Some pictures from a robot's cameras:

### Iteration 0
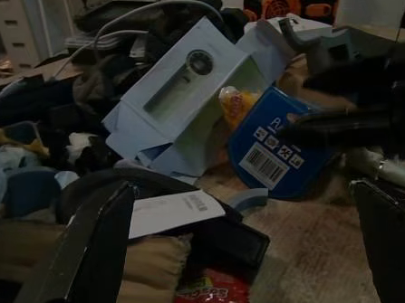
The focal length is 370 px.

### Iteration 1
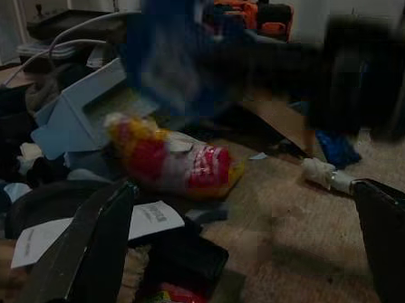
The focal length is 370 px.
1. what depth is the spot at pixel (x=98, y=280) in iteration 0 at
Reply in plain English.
The image puts the spot at pixel (x=98, y=280) in iteration 0 at a depth of 3.1 in.
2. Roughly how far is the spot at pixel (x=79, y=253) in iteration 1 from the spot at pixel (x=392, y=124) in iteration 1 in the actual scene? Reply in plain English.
The 3D distance between the spot at pixel (x=79, y=253) in iteration 1 and the spot at pixel (x=392, y=124) in iteration 1 comes to 6.6 in.
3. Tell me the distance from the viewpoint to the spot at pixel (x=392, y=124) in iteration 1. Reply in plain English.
The spot at pixel (x=392, y=124) in iteration 1 appears at a camera distance of 7.2 in.
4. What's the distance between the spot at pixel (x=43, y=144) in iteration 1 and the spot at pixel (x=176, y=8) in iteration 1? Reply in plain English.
As the crow flies, the spot at pixel (x=43, y=144) in iteration 1 to the spot at pixel (x=176, y=8) in iteration 1 is 6.3 in.
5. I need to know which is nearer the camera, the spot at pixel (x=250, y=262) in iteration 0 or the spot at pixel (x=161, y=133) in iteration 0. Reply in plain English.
Comparing how far the spot at pixel (x=250, y=262) in iteration 0 and the spot at pixel (x=161, y=133) in iteration 0 are from the camera, the nearer is the spot at pixel (x=250, y=262) in iteration 0.
